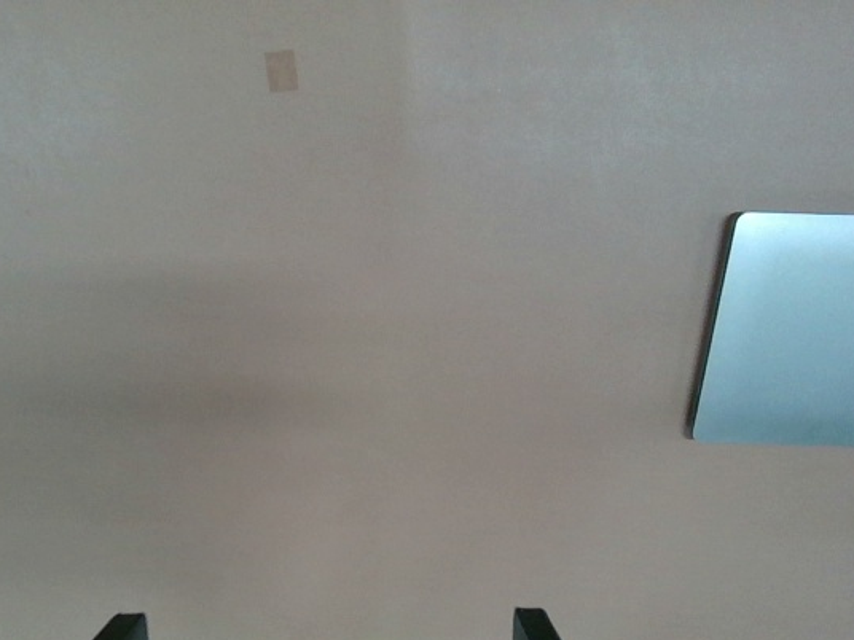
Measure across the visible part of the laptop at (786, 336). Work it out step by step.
Physical size ≈ 21.2 cm
Opposite edges: (783, 444), (790, 214)
Size in the image = √((790 − 783)² + (444 − 214)²) = 230 px
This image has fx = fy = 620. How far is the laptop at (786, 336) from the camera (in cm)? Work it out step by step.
Depth = focal length × physical size / size in the image = 620 × 21.2 / 230 = 57.1 cm
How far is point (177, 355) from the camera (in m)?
0.572
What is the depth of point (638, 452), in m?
0.593
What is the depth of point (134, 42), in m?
0.488
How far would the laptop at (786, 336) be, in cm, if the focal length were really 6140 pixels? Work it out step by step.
Depth = focal length × physical size / size in the image = 6140 × 21.2 / 230 = 565.9 cm
